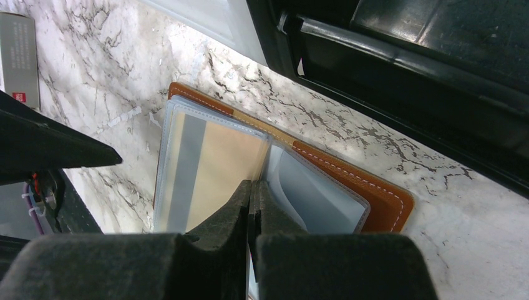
**how far sideways is the brown card holder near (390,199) from the tool tip
(in mm) A rough figure will do.**
That's 59 millimeters to the right.

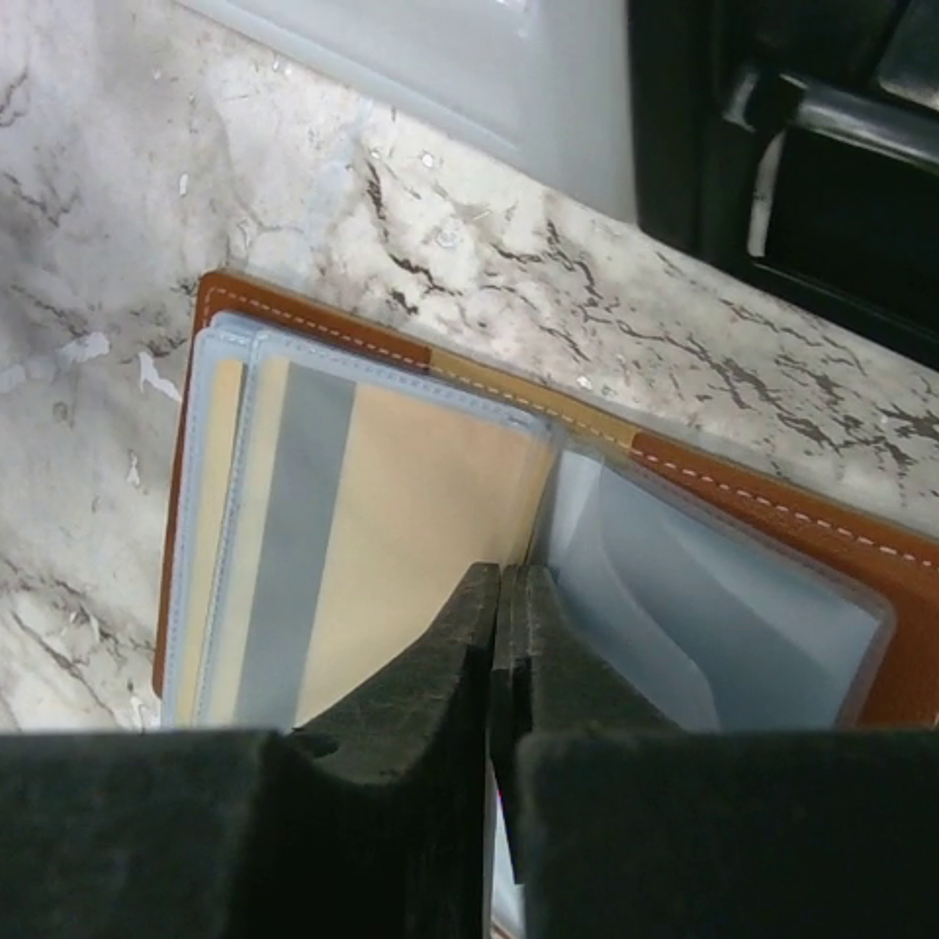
**how far sideways is the brown leather bifold card holder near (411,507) from the tool tip
(in mm) A rough figure will do.**
That's 18 millimeters to the left.

